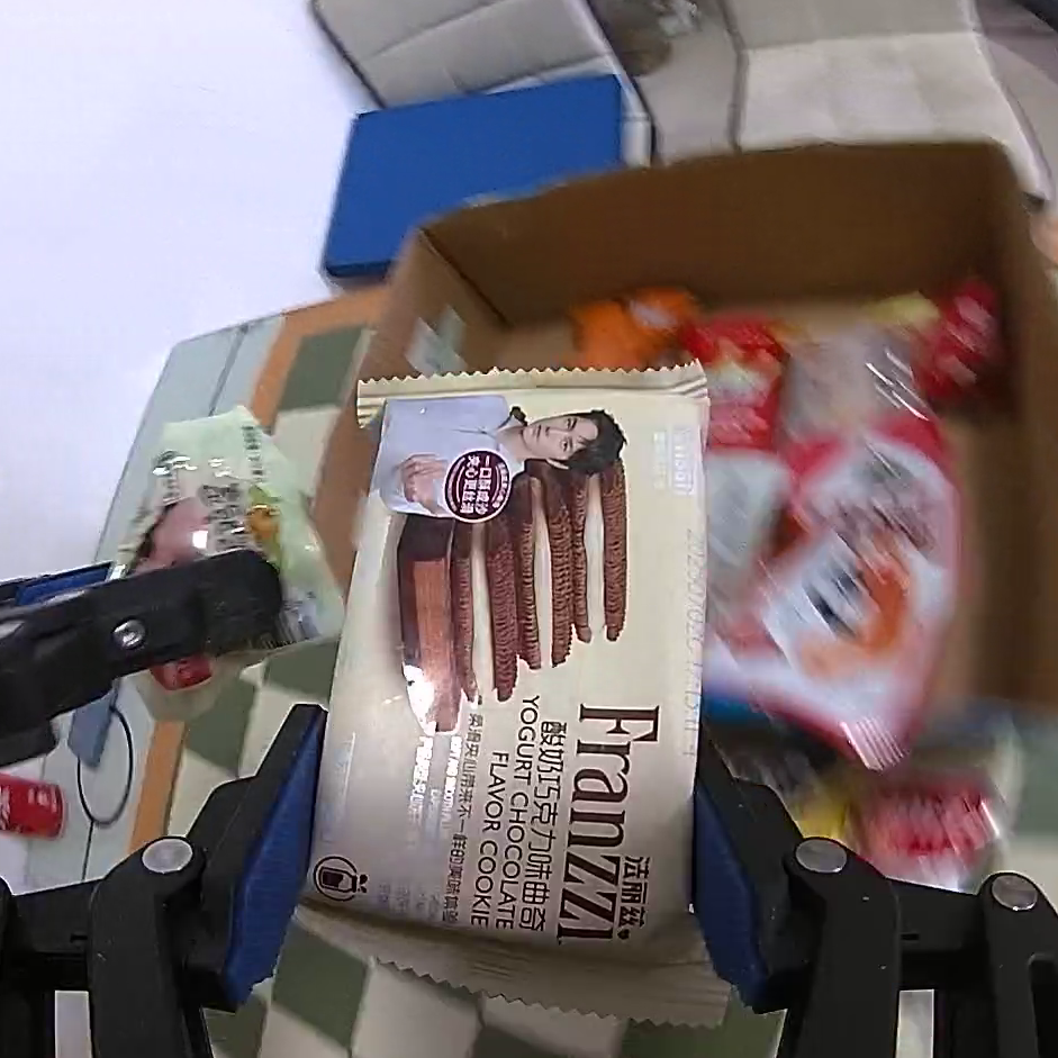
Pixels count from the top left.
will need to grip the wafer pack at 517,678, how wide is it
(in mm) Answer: 67 mm
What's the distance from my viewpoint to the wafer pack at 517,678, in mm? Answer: 119 mm
